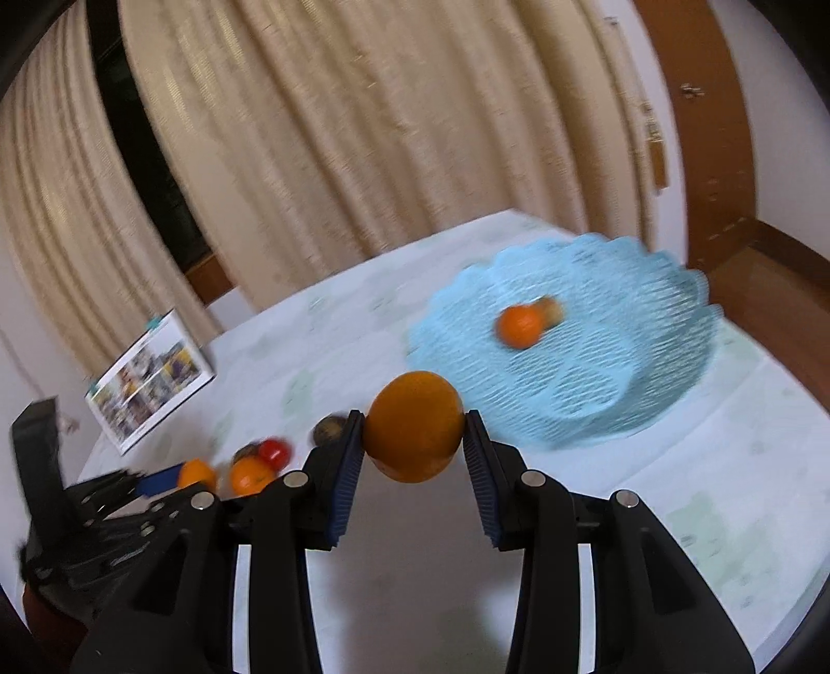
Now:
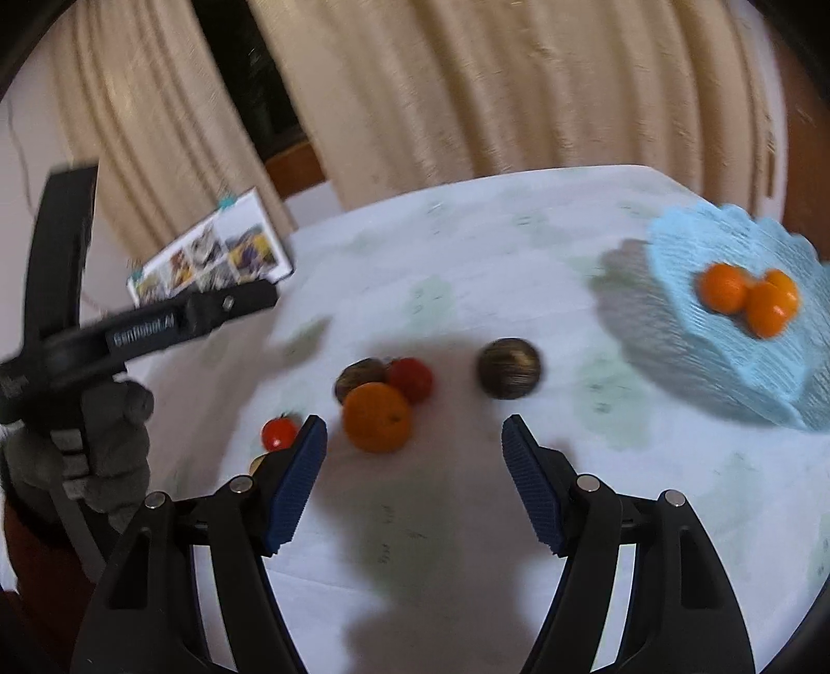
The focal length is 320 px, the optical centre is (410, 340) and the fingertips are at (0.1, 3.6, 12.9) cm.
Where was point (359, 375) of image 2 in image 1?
[242, 454]
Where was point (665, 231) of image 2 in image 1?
[460, 295]
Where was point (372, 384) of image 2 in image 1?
[246, 458]
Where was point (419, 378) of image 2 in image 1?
[278, 450]
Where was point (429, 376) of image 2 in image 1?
[287, 447]
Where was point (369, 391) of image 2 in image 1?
[244, 463]
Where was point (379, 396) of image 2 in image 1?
[249, 465]
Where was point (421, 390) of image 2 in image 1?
[279, 458]
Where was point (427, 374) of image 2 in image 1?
[286, 446]
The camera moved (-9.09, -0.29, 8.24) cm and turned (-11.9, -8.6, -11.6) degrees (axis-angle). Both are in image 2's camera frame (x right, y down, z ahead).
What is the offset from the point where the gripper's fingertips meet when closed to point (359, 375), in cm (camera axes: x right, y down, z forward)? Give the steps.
Same point in image 1: (242, 454)
Lens distortion: too large to triangulate
Depth by eye ≈ 20.4 cm
Right of the camera = (x - centre x) · depth / focal length = (359 - 410) · 20.4 / 320 = -3.3 cm
Down from the camera = (y - centre y) · depth / focal length = (375 - 340) · 20.4 / 320 = 2.2 cm
From the fingertips = (right, down, depth) - fingertips = (-3.3, 2.2, 20.4) - (0.1, 3.6, 12.9) = (-3.4, -1.4, 7.5) cm
Between the fingers? no
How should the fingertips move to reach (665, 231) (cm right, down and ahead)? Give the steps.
Same point in image 1: (460, 295)
Lens distortion: too large to triangulate
Depth by eye ≈ 16.6 cm
Right of the camera ≈ 18.4 cm
Down from the camera ≈ -7.9 cm
From the fingertips = (right, down, depth) - fingertips = (18.4, -7.9, 16.6) - (0.1, 3.6, 12.9) = (18.3, -11.5, 3.7) cm
Between the fingers? no
